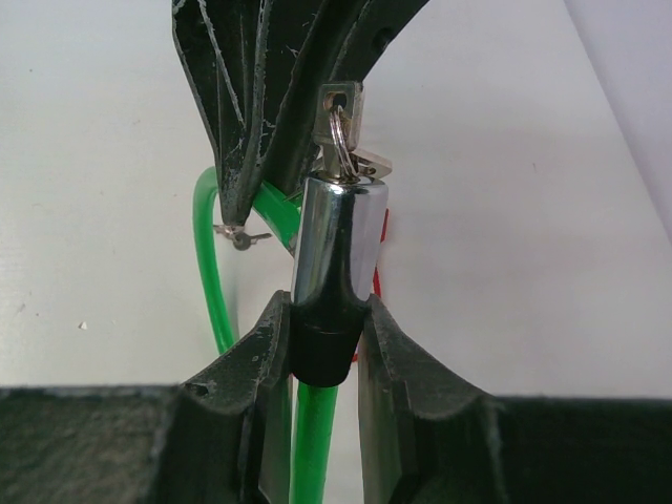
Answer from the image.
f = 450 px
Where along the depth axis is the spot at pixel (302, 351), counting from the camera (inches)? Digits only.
4.8

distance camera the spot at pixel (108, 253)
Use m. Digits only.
0.326

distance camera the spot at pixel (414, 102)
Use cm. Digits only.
48.8

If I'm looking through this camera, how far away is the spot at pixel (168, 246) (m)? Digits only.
0.342

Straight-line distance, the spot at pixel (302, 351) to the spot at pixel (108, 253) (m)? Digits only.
0.257

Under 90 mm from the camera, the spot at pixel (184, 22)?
No

